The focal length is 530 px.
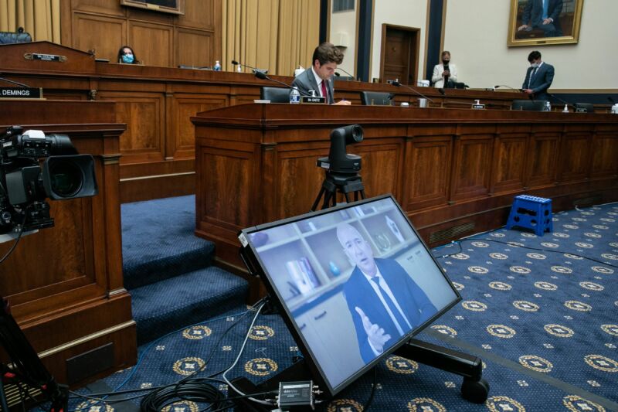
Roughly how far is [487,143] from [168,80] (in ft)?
8.30

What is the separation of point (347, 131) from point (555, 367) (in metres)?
1.29

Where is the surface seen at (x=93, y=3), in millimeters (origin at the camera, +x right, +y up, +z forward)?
(-2648, 2482, 6441)

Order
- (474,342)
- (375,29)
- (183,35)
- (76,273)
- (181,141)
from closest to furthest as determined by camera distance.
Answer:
1. (76,273)
2. (474,342)
3. (181,141)
4. (183,35)
5. (375,29)

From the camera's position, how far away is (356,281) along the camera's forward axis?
5.49ft

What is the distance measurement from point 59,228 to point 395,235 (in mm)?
1205

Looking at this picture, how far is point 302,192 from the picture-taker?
2756mm

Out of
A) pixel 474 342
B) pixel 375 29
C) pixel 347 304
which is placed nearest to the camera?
pixel 347 304

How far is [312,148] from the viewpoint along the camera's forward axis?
277 centimetres

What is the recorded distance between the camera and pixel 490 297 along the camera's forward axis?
2.86 metres

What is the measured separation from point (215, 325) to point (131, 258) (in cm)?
52

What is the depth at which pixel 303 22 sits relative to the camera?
890 cm

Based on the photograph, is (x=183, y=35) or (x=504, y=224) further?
(x=183, y=35)

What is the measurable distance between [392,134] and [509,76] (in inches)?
257

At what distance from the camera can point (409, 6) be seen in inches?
366

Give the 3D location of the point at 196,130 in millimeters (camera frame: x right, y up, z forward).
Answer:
(-630, 424, 2943)

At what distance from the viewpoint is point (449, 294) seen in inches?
80.4

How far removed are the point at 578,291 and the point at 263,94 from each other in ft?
7.35

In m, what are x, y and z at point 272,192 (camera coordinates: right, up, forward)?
(-0.18, 0.07, 2.57)

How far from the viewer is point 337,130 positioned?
2.13m

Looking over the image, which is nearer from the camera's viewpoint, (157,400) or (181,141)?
(157,400)

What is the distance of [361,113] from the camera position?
3.06 m

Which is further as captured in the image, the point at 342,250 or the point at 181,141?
the point at 181,141
